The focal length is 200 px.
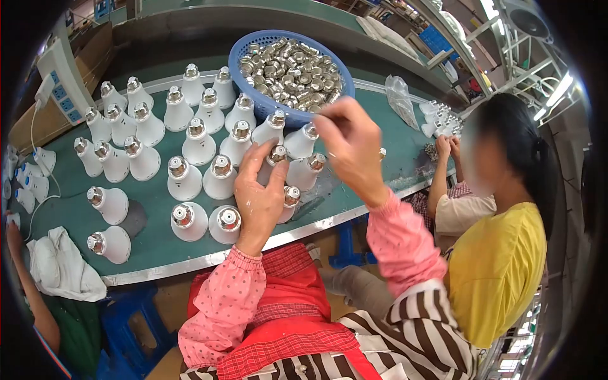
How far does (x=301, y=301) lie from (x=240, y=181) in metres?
0.306

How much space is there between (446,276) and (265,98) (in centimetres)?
49.1

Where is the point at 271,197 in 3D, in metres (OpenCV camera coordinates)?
(-0.038, 0.006, 0.259)

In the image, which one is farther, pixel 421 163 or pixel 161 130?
pixel 421 163

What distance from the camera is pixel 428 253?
262 mm

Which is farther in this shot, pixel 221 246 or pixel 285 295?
pixel 285 295

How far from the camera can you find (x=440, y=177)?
533 millimetres

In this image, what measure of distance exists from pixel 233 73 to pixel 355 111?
0.233m

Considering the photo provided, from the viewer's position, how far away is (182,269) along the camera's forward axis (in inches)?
10.21

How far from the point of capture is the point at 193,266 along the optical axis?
268 mm

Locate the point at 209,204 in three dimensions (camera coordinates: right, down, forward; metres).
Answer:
(-0.155, 0.019, 0.310)

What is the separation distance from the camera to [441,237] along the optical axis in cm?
50.8

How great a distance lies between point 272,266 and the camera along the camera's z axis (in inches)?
17.56

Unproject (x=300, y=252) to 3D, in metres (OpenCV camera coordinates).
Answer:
(0.002, 0.157, 0.498)

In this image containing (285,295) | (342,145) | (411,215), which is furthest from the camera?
(285,295)

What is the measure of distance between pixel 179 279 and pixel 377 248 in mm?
941

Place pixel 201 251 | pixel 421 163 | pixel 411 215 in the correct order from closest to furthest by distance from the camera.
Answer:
1. pixel 411 215
2. pixel 201 251
3. pixel 421 163

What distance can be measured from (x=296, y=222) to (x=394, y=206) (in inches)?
7.22

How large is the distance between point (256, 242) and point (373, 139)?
0.201 m

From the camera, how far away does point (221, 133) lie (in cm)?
35.0

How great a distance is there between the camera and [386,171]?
497 mm

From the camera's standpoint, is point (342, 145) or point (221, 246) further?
point (221, 246)

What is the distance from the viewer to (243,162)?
286 mm
